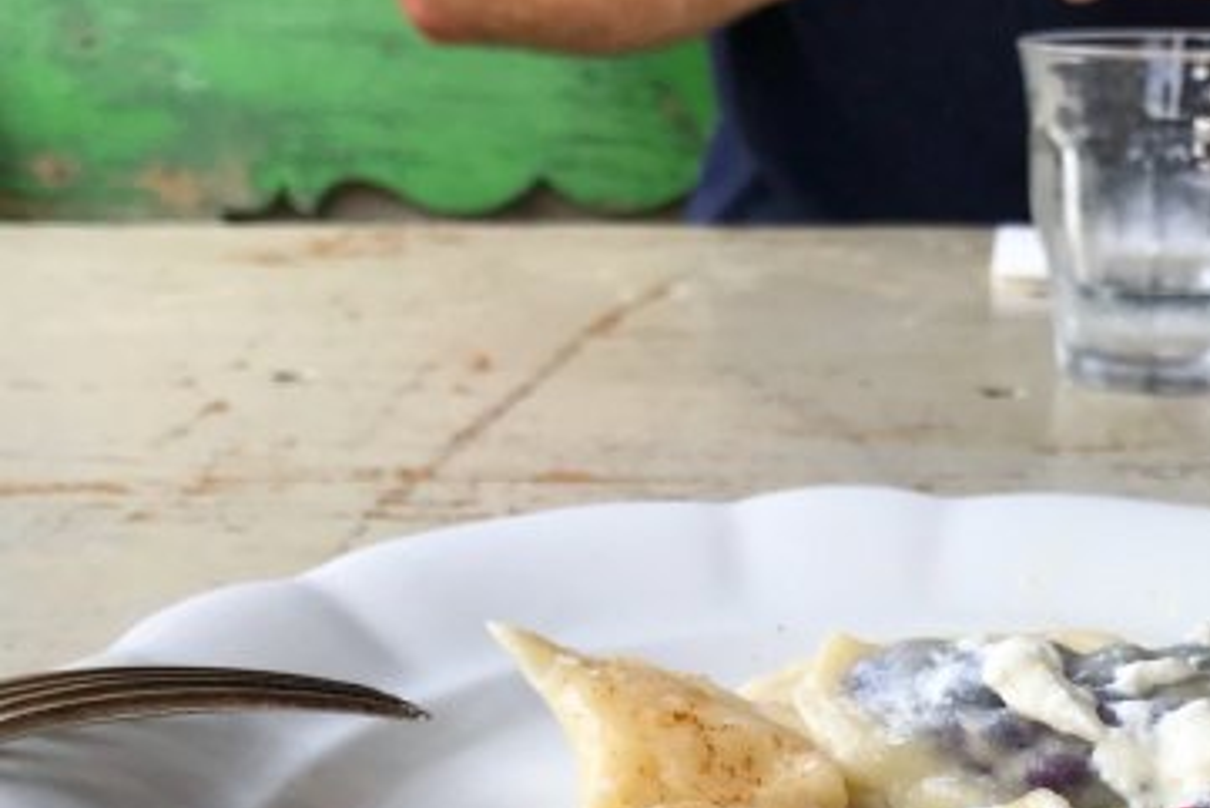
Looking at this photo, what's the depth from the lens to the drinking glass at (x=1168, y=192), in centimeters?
About 93 cm.
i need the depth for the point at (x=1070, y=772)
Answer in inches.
Depth: 26 in.
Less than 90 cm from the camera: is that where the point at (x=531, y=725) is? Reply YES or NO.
YES
